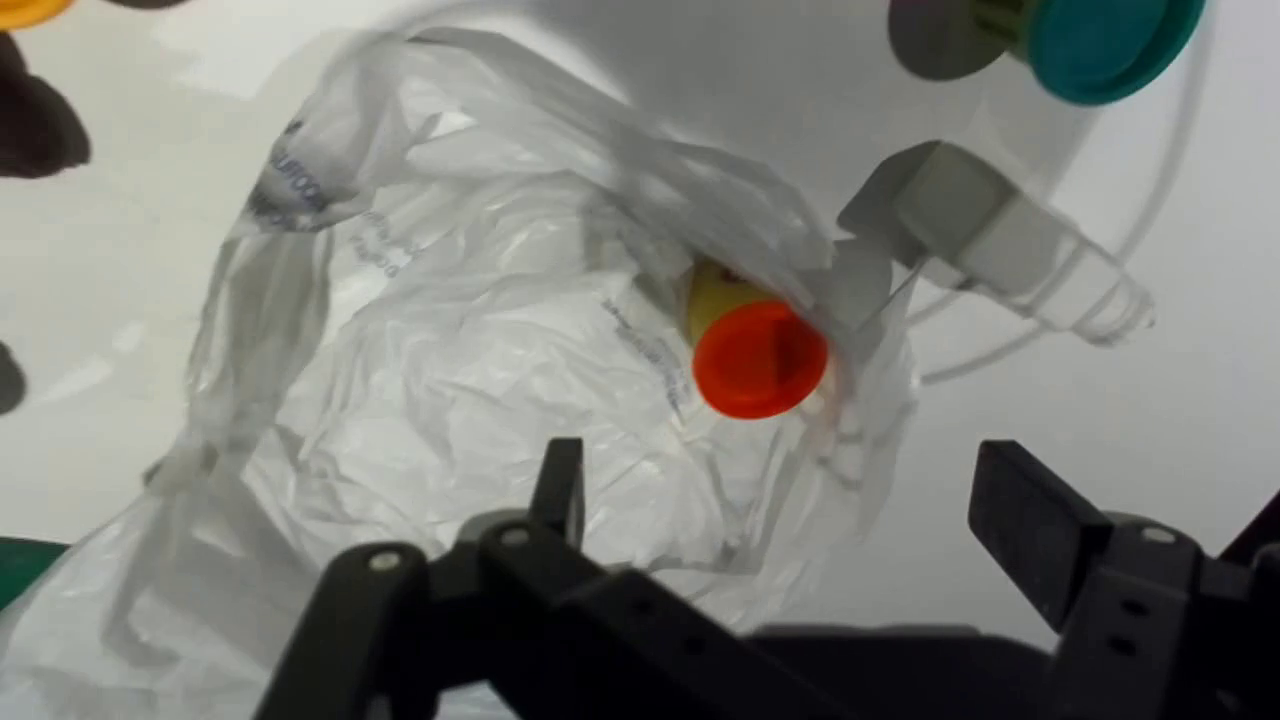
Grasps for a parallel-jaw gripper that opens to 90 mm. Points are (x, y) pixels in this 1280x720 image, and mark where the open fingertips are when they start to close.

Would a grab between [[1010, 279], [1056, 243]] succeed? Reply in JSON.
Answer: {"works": false, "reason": "too_narrow"}

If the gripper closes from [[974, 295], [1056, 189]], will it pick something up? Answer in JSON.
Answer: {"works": true}

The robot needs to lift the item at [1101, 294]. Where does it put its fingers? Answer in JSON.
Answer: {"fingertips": [[977, 310], [1086, 198]]}

